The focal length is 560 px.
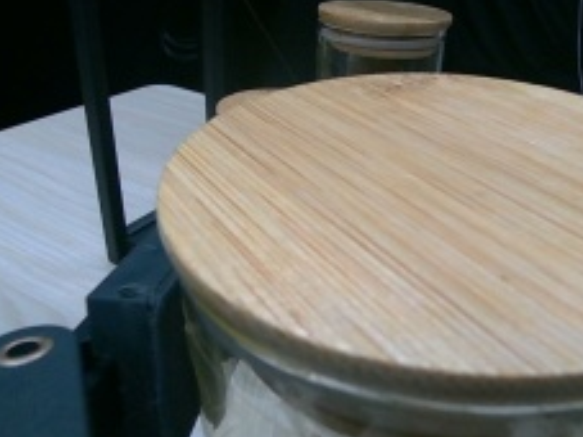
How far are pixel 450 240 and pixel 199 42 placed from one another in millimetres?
1824

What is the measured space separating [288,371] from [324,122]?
0.04m

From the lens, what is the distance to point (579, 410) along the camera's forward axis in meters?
0.05

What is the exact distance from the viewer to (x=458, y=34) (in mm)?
2034

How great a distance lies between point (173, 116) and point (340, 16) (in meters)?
0.38

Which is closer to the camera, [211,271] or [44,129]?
[211,271]

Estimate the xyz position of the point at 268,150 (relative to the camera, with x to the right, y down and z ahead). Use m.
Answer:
(-0.003, -0.010, 0.081)

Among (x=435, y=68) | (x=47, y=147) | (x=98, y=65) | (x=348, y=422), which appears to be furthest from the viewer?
(x=47, y=147)

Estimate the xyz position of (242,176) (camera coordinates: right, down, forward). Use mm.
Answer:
(-6, -6, 75)

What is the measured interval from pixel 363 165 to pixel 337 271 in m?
0.02

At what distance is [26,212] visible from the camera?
1.440 feet

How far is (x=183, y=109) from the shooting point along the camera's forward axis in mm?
628

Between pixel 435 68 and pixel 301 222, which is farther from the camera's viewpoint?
pixel 435 68

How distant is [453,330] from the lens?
0.164 feet

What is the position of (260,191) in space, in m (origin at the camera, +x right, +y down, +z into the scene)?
(-0.004, -0.003, 0.072)

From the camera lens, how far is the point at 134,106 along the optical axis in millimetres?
630

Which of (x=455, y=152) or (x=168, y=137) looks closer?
(x=455, y=152)

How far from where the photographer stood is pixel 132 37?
5.267 ft

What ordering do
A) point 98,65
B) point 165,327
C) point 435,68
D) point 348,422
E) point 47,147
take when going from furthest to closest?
point 47,147 → point 98,65 → point 435,68 → point 165,327 → point 348,422

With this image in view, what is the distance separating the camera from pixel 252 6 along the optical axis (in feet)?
5.75

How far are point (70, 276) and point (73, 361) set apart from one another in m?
0.33

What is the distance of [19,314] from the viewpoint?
1.123 feet

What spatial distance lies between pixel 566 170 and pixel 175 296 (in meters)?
0.06
